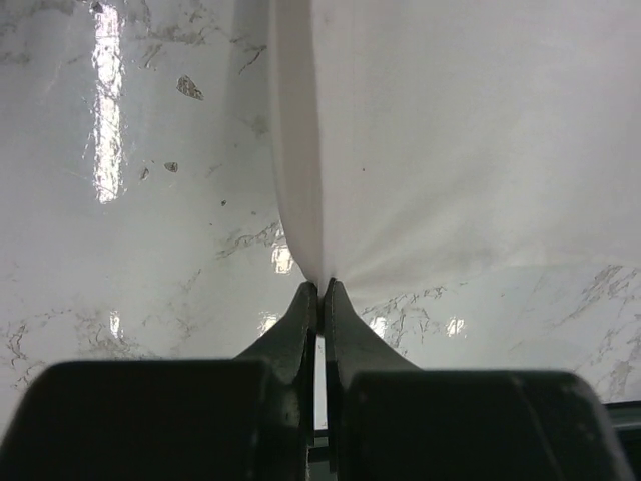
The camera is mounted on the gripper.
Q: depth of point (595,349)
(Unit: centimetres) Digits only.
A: 34
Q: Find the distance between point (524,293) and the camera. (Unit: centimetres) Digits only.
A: 27
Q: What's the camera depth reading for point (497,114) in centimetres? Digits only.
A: 19
